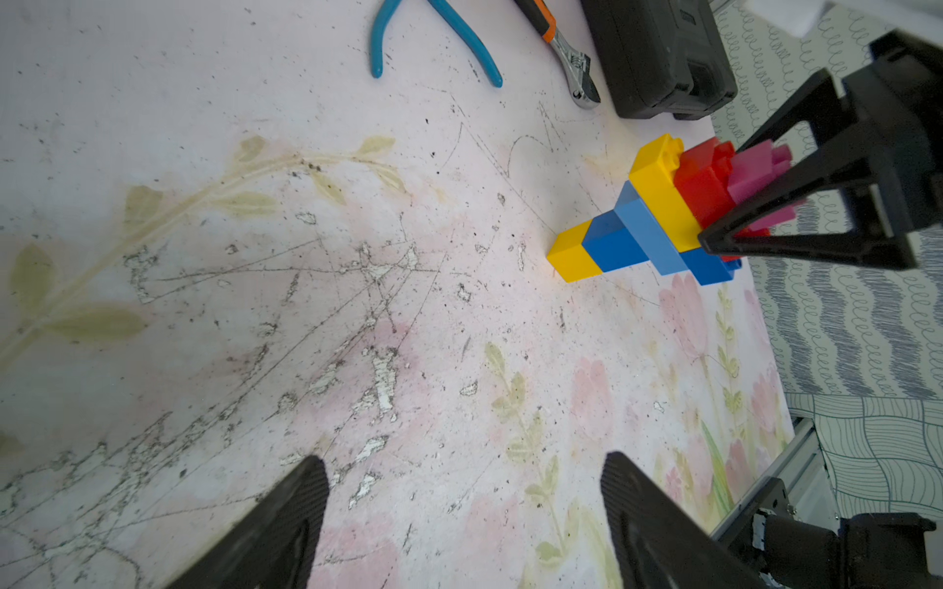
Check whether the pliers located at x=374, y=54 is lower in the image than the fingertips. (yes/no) No.
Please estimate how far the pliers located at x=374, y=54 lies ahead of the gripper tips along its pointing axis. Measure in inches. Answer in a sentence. Along where the gripper points, the separation between its tips and the pliers located at x=374, y=54 is 8.3 in.
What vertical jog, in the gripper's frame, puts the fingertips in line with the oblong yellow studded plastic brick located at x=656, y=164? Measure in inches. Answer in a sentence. The up/down move of the end effector in its own frame that lines it up with the oblong yellow studded plastic brick located at x=656, y=164 is 2.4 in up.
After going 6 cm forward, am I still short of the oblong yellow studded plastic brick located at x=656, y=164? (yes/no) Yes.
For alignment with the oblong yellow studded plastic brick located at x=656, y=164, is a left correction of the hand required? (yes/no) No.
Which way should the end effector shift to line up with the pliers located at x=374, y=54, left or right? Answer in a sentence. To center on the pliers located at x=374, y=54, the arm must translate left.
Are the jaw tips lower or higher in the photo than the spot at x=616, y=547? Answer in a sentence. The jaw tips are higher in the photo.
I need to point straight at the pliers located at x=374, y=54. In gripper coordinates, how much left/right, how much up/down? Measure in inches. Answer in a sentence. The alignment correction needed for the pliers located at x=374, y=54 in the gripper frame is 2.5 in left and 4.7 in up.
